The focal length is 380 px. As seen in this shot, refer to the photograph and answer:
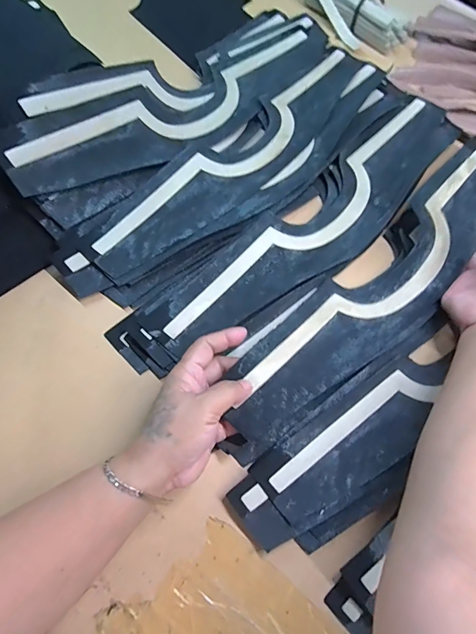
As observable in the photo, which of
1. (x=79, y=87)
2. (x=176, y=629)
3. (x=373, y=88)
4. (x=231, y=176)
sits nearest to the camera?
(x=176, y=629)

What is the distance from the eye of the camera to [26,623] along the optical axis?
22.7 centimetres

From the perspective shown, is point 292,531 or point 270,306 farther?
point 270,306

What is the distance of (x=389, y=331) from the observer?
14.13 inches

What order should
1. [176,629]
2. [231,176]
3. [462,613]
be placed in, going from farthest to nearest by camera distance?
[231,176] → [176,629] → [462,613]

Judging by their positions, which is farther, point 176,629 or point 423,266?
point 423,266

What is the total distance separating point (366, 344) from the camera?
0.35 m

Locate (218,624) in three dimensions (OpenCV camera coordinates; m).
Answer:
(-0.014, 0.224, 0.278)

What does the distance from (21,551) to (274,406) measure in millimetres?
190

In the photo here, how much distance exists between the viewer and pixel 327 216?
1.345 ft

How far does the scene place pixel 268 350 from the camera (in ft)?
1.07

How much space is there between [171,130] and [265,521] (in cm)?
39.7

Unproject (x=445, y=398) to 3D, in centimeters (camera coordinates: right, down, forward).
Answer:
(15.6, 6.1, 28.8)

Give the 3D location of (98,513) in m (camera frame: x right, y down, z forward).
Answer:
(-0.088, 0.125, 0.243)

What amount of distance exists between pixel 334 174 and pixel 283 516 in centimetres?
35.1

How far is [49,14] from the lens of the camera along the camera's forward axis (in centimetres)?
48.3

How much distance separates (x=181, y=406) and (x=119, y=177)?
25.1 centimetres

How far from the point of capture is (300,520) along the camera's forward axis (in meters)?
0.30

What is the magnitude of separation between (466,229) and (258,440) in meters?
0.30

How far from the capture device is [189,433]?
258mm

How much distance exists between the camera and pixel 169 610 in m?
0.28

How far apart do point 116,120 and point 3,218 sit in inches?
5.73
